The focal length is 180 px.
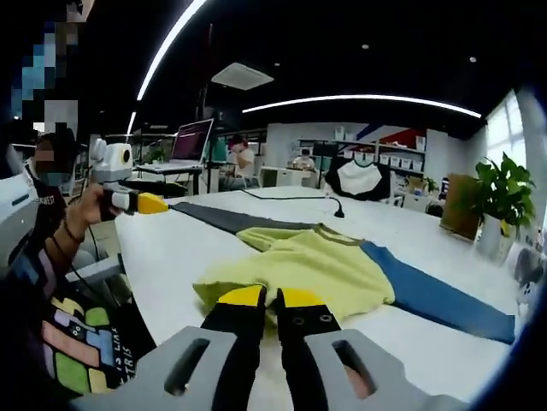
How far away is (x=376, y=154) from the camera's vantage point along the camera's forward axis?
4235 millimetres

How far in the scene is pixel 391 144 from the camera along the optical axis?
3953mm

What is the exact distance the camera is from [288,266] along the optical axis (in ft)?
0.80

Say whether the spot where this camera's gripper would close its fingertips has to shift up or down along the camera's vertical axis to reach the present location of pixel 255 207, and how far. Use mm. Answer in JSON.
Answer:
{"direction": "up", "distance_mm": 46}

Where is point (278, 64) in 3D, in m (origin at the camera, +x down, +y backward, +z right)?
(-2.377, -2.382, 0.110)

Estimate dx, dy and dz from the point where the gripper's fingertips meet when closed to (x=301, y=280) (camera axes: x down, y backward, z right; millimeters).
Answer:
(44, -93, 28)

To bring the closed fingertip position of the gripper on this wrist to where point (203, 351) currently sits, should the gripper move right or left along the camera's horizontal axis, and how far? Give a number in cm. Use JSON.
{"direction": "left", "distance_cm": 3.8}

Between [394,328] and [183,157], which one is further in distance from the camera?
[183,157]

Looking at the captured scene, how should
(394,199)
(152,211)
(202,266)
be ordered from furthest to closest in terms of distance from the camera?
1. (394,199)
2. (202,266)
3. (152,211)

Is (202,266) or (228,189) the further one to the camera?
(228,189)

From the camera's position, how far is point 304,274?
23.3cm

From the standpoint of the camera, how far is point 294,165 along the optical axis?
15.090ft

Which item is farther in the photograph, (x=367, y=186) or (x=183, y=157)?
(x=367, y=186)

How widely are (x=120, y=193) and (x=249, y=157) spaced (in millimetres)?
2374

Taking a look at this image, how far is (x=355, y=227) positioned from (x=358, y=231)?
35 mm

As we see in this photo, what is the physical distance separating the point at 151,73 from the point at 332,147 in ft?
13.94

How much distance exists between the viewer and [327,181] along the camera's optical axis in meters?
1.23

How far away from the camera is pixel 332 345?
5.2 centimetres

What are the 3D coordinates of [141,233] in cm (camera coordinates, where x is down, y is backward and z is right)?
(6.3, -32.1, -28.9)

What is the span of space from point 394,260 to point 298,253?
209mm

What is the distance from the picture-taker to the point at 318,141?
219.16 inches

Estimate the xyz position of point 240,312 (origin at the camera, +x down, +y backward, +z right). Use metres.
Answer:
(0.053, -0.077, -0.015)

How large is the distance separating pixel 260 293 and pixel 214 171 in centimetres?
236.5

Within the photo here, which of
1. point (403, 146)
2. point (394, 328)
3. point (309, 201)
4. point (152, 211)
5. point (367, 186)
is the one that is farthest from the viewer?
point (403, 146)

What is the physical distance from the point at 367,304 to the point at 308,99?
4.52 metres

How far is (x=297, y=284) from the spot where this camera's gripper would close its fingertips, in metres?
0.10

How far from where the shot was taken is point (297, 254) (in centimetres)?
26.0
